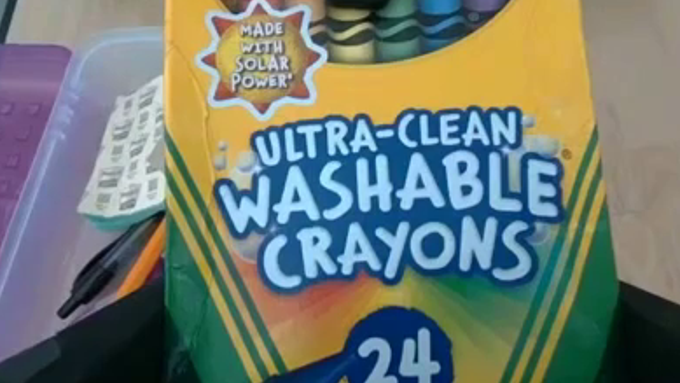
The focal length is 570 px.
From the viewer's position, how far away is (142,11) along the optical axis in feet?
1.137

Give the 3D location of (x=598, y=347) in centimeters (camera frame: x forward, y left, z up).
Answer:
(8.4, -3.8, -2.3)

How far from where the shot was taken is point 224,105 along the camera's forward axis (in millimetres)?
92

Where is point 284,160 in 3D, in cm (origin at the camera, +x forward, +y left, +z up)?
(9.0, 0.9, 0.5)

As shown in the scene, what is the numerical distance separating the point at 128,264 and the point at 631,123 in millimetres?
341

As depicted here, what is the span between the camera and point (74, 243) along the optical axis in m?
0.266

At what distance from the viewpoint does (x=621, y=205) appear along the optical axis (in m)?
0.372

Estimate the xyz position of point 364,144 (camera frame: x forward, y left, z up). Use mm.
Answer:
(90, -4, 8)

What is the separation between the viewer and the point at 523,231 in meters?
0.087

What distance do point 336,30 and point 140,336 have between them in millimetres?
57

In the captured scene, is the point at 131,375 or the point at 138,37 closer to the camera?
the point at 131,375

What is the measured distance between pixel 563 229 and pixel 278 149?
46 millimetres

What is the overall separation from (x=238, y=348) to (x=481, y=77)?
0.057 m

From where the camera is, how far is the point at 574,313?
84 millimetres

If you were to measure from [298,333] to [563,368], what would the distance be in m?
0.039

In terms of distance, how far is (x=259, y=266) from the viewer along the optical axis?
86mm

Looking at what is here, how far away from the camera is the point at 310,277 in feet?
0.279

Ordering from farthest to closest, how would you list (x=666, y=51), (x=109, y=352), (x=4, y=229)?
(x=666, y=51), (x=4, y=229), (x=109, y=352)

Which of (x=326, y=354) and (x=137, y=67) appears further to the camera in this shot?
(x=137, y=67)

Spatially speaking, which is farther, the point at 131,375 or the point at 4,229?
the point at 4,229

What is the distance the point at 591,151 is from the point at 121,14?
33.0 cm

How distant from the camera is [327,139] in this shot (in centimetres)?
9.1

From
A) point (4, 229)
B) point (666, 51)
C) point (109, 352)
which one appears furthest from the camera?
point (666, 51)
